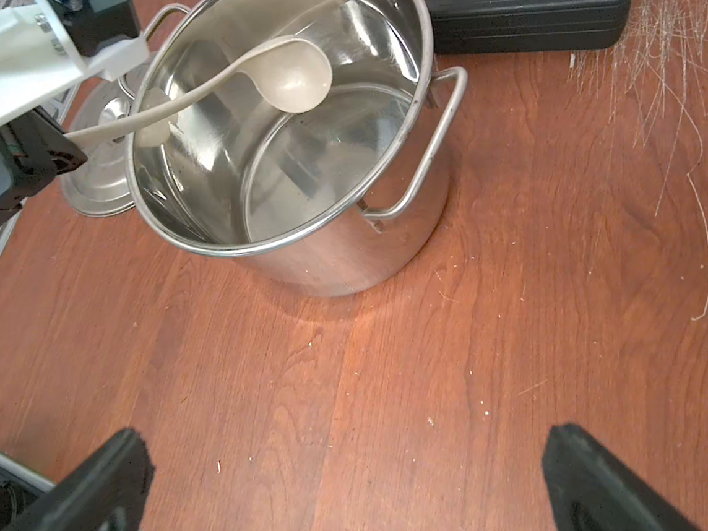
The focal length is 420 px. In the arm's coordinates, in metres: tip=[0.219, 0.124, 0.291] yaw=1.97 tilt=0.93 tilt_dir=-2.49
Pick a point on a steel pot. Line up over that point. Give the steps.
Steel pot: at (355, 250)
Spot straight below the gripper: (462, 428)
Gap right in the picture ~ -0.058 m
Gap up in the picture ~ 0.115 m
Picture right, in the arm's axes = (cos(yaw), sin(yaw)) = (cos(1.97), sin(1.97)) = (-0.389, 0.921)
Picture up, in the arm's axes = (-sin(yaw), cos(yaw)) = (-0.921, -0.389)
Move = gap right * picture right + gap up * picture up = -0.058 * (-0.389, 0.921) + 0.115 * (-0.921, -0.389) = (-0.083, -0.098) m
Goal = tip + move = (0.219, 0.124) + (-0.083, -0.098) = (0.136, 0.026) m
Length of the move = sqrt((-0.083)**2 + (-0.098)**2) = 0.128 m
Lined up before the move (within 0.02 m)? 0.128 >= 0.02, so no
